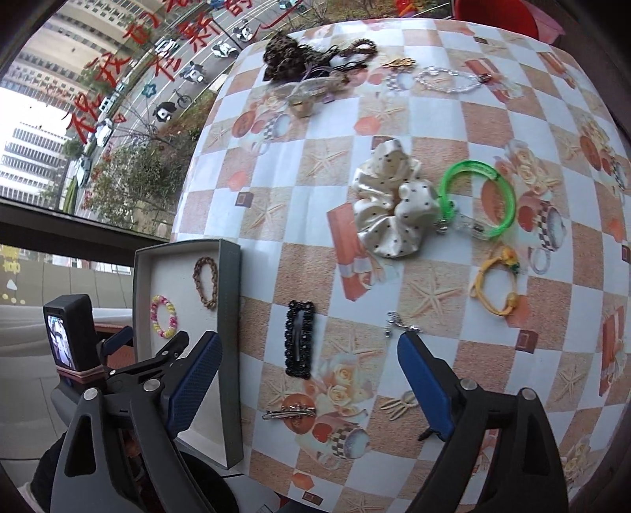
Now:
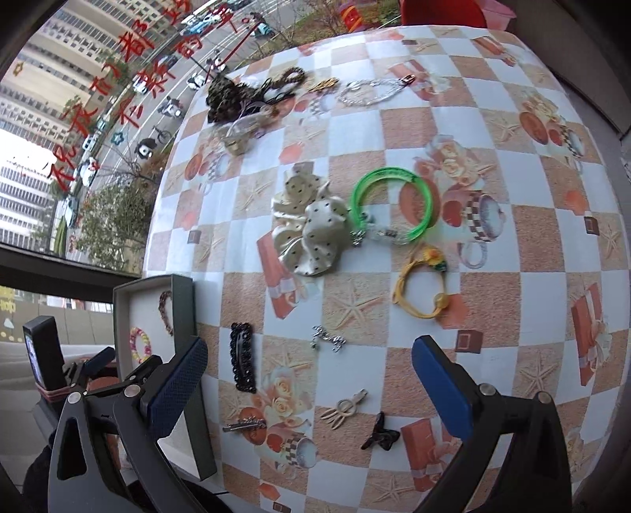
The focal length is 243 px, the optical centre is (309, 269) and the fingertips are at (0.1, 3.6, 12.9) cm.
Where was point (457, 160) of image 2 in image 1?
[531, 168]
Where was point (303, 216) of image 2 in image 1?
[390, 193]
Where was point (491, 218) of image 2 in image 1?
[555, 229]
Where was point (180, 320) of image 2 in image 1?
[224, 291]
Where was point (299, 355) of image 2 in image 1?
[368, 341]
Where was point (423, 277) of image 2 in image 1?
[498, 275]
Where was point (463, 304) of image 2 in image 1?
[527, 305]
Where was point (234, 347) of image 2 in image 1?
[291, 328]
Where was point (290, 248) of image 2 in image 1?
[376, 225]
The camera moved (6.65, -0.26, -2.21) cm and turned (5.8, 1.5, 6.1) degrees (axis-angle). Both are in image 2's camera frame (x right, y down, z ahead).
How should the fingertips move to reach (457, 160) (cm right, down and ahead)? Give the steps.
Match in image 1: (531, 168)
Lens distortion: too large to triangulate
Estimated depth ≈ 19.5 cm
Right of the camera ≈ 15.1 cm
Down from the camera ≈ -11.1 cm
Offset = (right, down, depth) − fingertips = (15.1, -11.1, 19.5) − (0.1, 3.6, 12.9) = (15.0, -14.7, 6.6) cm
Between the fingers? no
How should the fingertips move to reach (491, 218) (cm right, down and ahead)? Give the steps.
Match in image 1: (555, 229)
Lens distortion: too large to triangulate
Estimated depth ≈ 17.6 cm
Right of the camera ≈ 17.0 cm
Down from the camera ≈ -4.8 cm
Offset = (right, down, depth) − fingertips = (17.0, -4.8, 17.6) − (0.1, 3.6, 12.9) = (16.9, -8.4, 4.7) cm
Between the fingers? no
